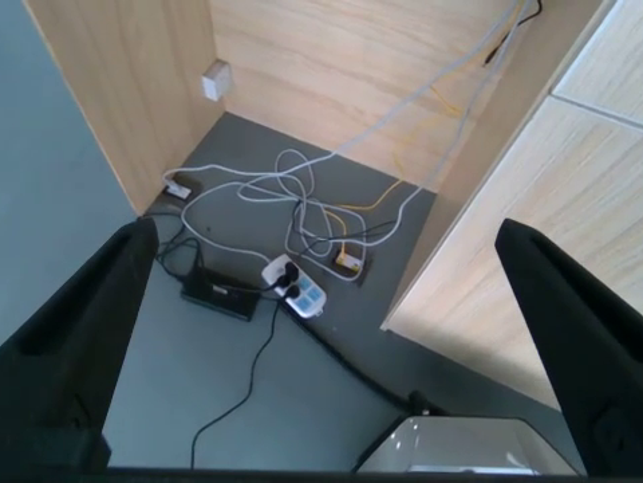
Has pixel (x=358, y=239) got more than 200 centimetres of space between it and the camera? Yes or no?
No.
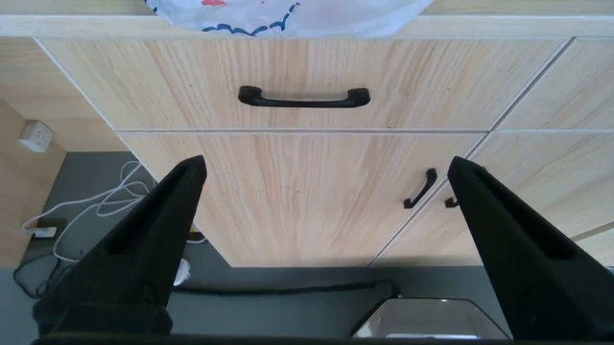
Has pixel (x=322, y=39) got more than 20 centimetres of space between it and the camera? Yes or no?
Yes.
